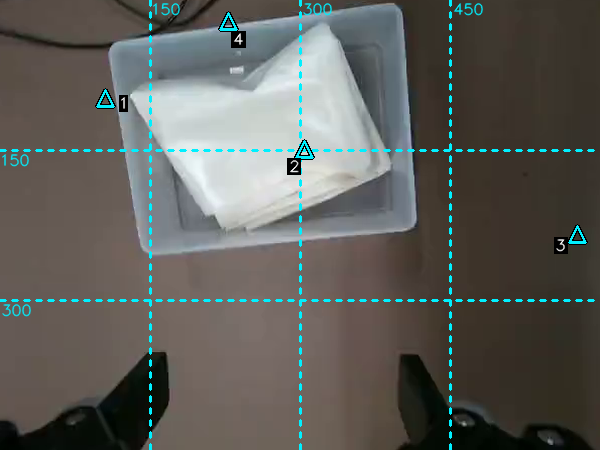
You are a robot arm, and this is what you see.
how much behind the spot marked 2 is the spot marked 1 About 100 mm
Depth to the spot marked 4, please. About 517 mm
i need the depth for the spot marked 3 About 517 mm
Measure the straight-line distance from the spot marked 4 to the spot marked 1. About 200 mm
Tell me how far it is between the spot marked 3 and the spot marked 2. About 389 mm
